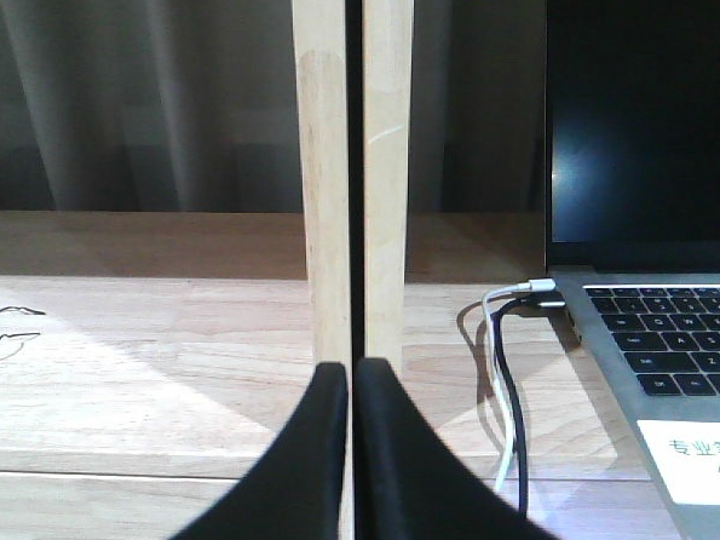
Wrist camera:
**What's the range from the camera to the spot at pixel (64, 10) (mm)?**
Approximately 558 mm.

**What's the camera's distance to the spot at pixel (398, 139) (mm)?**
Approximately 196 mm.

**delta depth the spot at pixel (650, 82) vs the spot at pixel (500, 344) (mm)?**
Approximately 65 mm.

